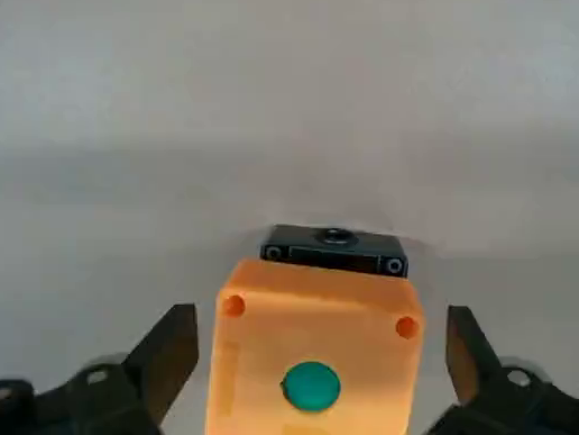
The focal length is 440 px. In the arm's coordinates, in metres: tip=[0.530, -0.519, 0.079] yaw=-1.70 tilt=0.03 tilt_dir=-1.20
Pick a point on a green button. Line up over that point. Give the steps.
Green button: at (313, 388)
Where the gripper would land: (324, 312)
Error right in the image ≈ -0.004 m
Error up in the image ≈ -0.027 m
Image right, in the arm's axes = (cos(yaw), sin(yaw)) = (cos(-1.70), sin(-1.70)) = (-0.129, -0.992)
Image up, in the arm's axes = (-sin(yaw), cos(yaw)) = (0.992, -0.129)
Move = error right * image right + error up * image up = -0.004 * (-0.129, -0.992) + (-0.027) * (0.992, -0.129) = (-0.026, 0.007) m
New position = tip + move = (0.530, -0.519) + (-0.026, 0.007) = (0.504, -0.512) m
Distance to move = sqrt((-0.026)^2 + 0.007^2) = 0.027 m
Lined up already (within 0.02 m)? 0.027 >= 0.02, so no
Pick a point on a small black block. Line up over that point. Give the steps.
Small black block: at (333, 250)
Where the gripper would land: (324, 312)
Error right in the image ≈ 0.003 m
Error up in the image ≈ 0.009 m
Image right, in the arm's axes = (cos(yaw), sin(yaw)) = (cos(-1.70), sin(-1.70)) = (-0.129, -0.992)
Image up, in the arm's axes = (-sin(yaw), cos(yaw)) = (0.992, -0.129)
Move = error right * image right + error up * image up = 0.003 * (-0.129, -0.992) + 0.009 * (0.992, -0.129) = (0.009, -0.004) m
New position = tip + move = (0.530, -0.519) + (0.009, -0.004) = (0.539, -0.523) m
Distance to move = sqrt(0.009^2 + (-0.004)^2) = 0.010 m
Lined up already (within 0.02 m)? 0.010 < 0.02, so yes
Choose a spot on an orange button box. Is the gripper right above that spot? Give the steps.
Orange button box: at (318, 346)
Where the gripper would land: (324, 312)
Error right in the image ≈ -0.002 m
Error up in the image ≈ -0.011 m
Image right, in the arm's axes = (cos(yaw), sin(yaw)) = (cos(-1.70), sin(-1.70)) = (-0.129, -0.992)
Image up, in the arm's axes = (-sin(yaw), cos(yaw)) = (0.992, -0.129)
Move = error right * image right + error up * image up = -0.002 * (-0.129, -0.992) + (-0.011) * (0.992, -0.129) = (-0.011, 0.003) m
New position = tip + move = (0.530, -0.519) + (-0.011, 0.003) = (0.519, -0.516) m
Distance to move = sqrt((-0.011)^2 + 0.003^2) = 0.011 m
Lined up (within 0.02 m)? 0.011 < 0.02, so yes
